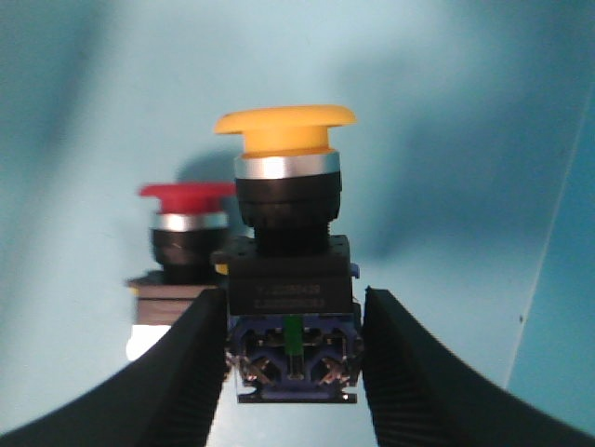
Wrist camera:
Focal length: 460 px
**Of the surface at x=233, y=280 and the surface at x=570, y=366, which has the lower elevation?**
the surface at x=570, y=366

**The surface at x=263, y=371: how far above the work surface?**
0.096 m

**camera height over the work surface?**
0.210 m

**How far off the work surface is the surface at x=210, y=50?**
0.000 m

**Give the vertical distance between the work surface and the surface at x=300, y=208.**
0.092 m

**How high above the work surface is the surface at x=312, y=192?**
0.092 m

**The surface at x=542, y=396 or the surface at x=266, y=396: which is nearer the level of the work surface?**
the surface at x=542, y=396

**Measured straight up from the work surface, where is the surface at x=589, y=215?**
0.035 m

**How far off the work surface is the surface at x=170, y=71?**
0.000 m

